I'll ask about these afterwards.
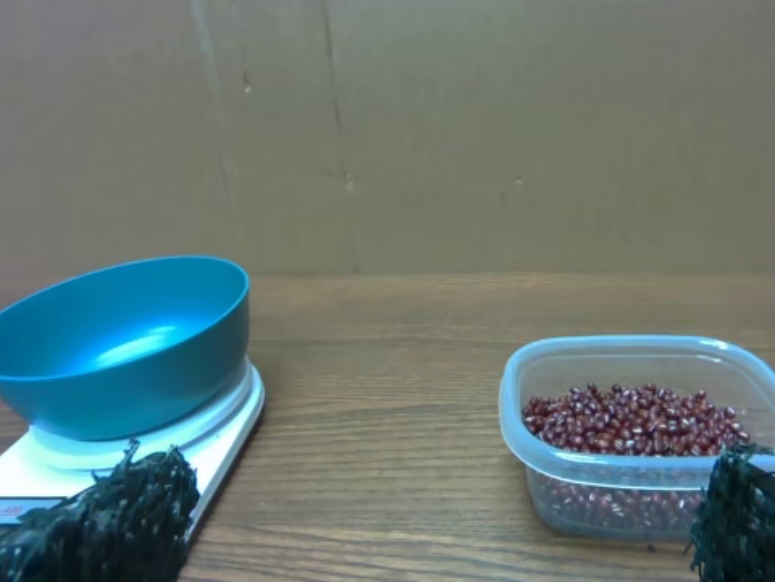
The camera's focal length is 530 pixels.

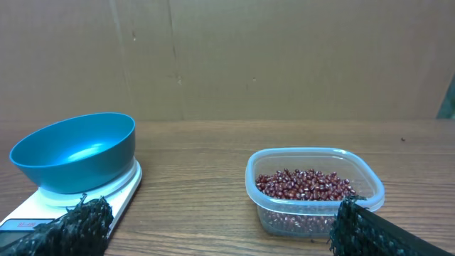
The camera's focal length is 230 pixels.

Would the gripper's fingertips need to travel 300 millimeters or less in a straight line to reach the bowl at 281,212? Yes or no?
yes

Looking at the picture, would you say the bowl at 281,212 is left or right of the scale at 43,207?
right

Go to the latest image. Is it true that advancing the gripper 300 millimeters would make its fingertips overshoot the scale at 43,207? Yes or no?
yes

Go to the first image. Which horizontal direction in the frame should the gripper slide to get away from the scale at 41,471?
right

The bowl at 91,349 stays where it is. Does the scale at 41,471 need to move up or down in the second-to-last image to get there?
up

